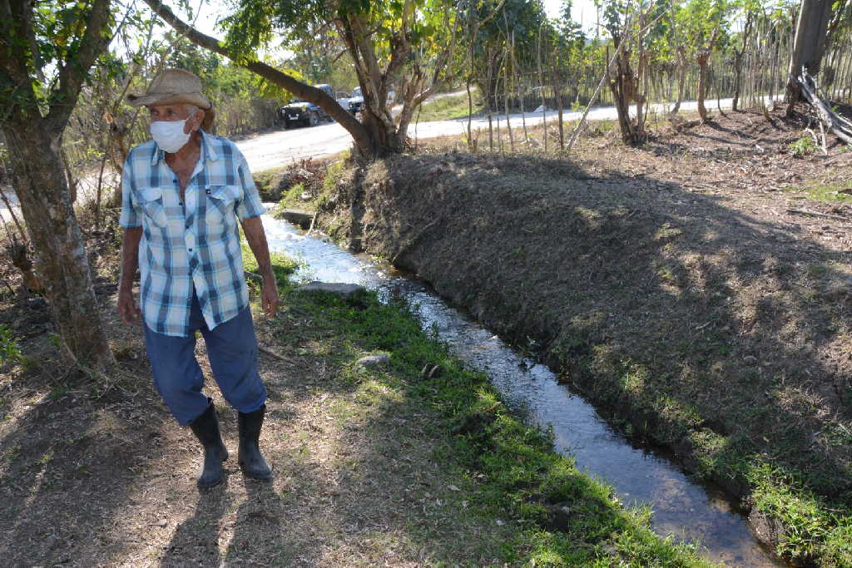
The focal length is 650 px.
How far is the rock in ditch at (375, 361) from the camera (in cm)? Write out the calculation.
Opposite edges: (357, 363), (389, 358)
Physical size ≈ 25.8 cm
Size in the image = √((389 - 357)² + (363 - 358)²) = 32 px
Depth = focal length × physical size / size in the image = 650 × 25.8 / 32 = 524.1 cm
